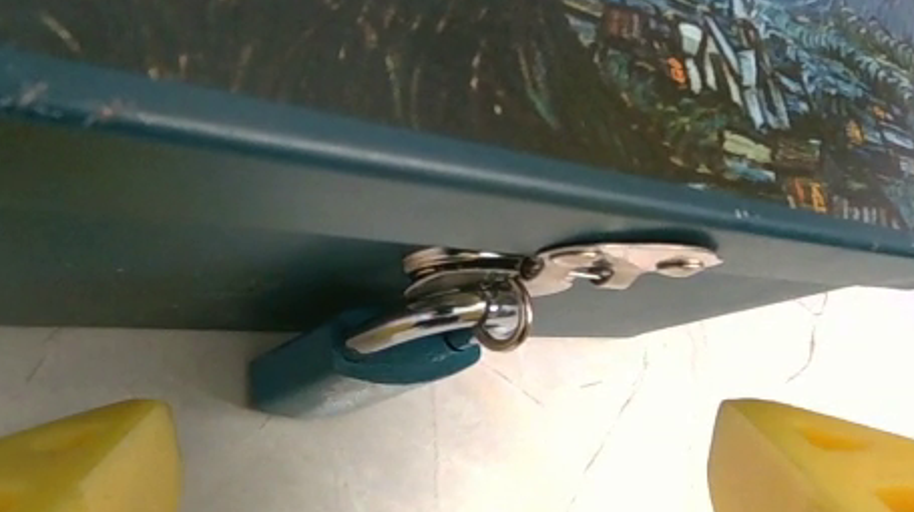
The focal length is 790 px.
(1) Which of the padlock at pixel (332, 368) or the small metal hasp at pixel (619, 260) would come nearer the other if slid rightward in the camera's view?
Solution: the padlock
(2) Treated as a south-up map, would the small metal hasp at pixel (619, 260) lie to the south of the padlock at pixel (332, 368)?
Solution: yes
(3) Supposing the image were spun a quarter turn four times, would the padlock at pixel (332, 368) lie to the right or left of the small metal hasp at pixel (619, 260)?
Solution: left
